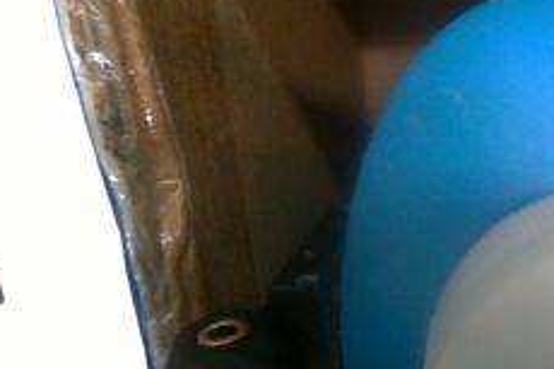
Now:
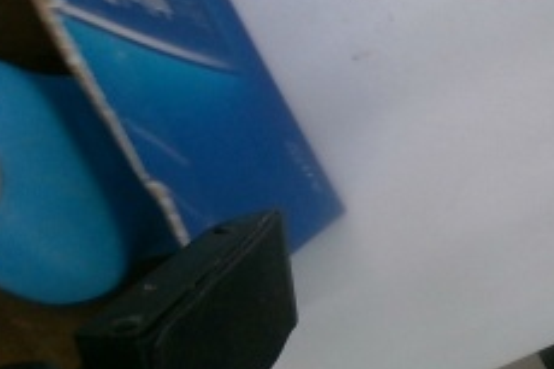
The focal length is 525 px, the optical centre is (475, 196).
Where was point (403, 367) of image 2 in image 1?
out of view
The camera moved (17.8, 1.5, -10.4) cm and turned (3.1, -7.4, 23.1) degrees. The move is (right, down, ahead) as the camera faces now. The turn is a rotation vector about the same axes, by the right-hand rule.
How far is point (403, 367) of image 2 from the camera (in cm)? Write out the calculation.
Same point in image 1: out of view, so can't triangulate
Estimated depth ≈ 35.2 cm
